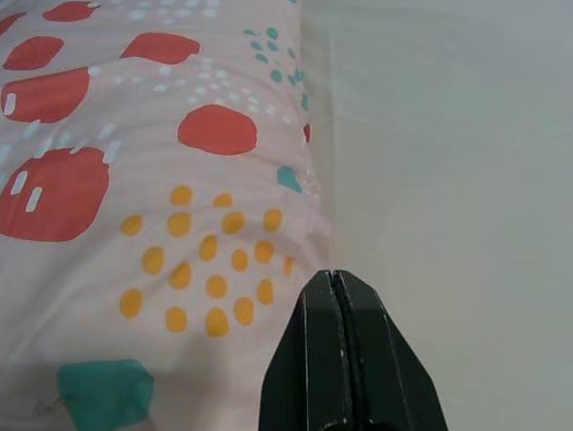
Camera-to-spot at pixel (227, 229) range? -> ~10.8 inches
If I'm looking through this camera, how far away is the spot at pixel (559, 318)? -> ~12.8 inches
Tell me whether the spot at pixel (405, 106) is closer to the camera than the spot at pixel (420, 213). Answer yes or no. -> No
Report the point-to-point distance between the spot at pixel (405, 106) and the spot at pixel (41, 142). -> ~13.4 inches
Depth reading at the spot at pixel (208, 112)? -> ~12.8 inches
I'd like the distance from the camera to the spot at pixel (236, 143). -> ~12.4 inches
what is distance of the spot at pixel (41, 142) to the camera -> ~11.7 inches
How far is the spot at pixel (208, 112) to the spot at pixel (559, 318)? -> ~11.6 inches
